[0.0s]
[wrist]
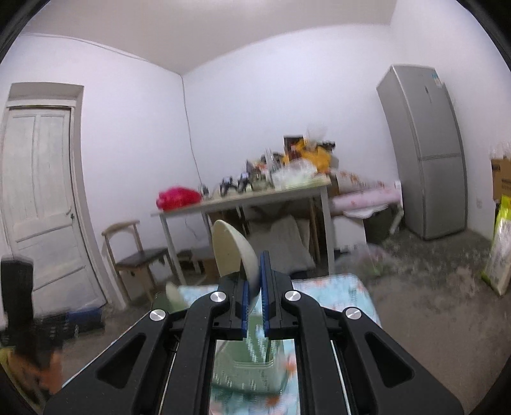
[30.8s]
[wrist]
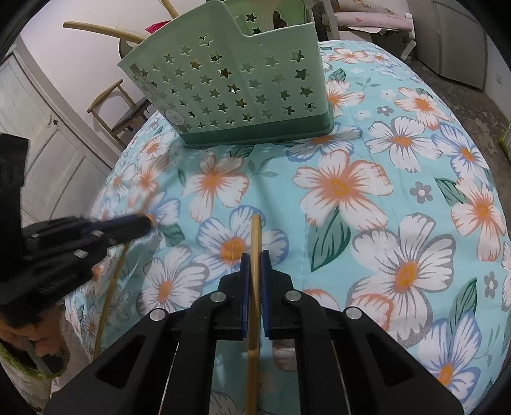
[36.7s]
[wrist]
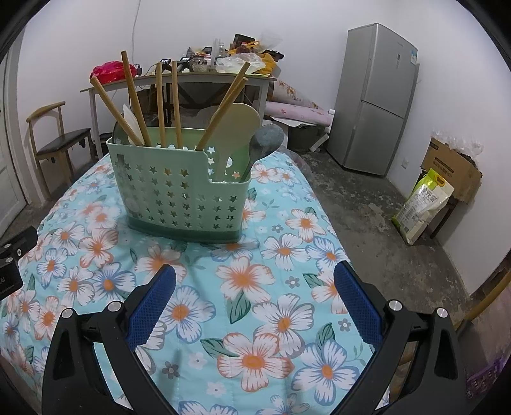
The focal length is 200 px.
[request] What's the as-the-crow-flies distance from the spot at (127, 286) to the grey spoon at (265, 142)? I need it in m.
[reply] 0.23 meters.
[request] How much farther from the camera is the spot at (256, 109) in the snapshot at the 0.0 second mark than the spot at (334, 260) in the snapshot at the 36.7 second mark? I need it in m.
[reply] 1.90 meters.
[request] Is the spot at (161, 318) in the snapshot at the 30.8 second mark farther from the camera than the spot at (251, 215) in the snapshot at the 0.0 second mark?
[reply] No.
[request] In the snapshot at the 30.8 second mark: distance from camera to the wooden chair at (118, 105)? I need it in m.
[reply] 1.17 meters.
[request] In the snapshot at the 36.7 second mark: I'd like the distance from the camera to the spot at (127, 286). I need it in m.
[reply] 0.18 meters.
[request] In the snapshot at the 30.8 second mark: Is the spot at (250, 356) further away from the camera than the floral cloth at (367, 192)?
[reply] No.
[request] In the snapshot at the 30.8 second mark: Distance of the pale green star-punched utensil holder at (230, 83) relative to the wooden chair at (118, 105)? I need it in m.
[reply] 1.69 meters.
